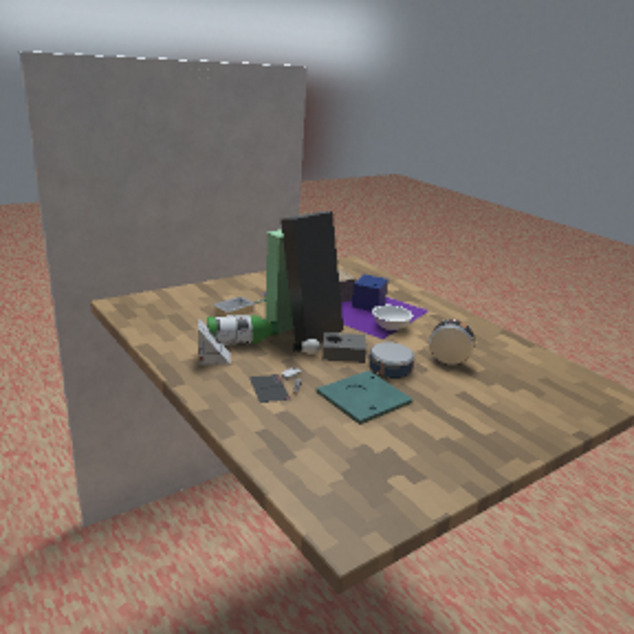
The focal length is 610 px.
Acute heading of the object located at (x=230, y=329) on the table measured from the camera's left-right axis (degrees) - 14 deg
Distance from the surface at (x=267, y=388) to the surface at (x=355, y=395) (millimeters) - 152 mm
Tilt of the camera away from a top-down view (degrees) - 66 deg
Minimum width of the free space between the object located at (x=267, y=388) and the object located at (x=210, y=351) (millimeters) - 59 mm
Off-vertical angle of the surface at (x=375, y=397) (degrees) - 89 deg
